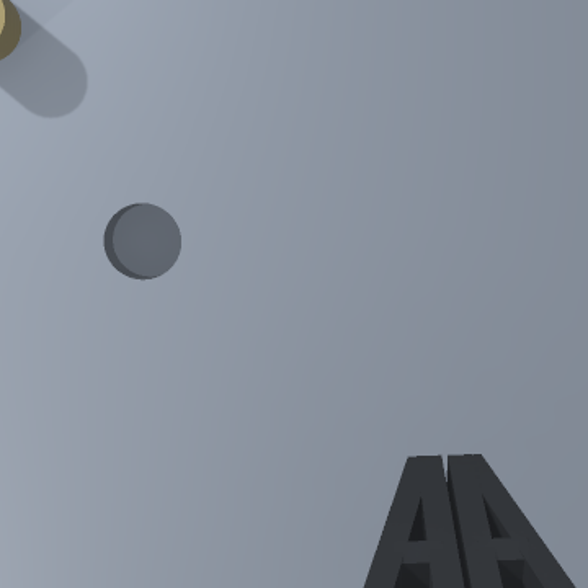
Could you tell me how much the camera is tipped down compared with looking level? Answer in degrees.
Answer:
85
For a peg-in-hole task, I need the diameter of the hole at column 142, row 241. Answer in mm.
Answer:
11
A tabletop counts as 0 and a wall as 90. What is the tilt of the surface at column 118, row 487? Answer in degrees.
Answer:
0
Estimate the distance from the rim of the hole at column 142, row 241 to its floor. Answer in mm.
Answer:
8
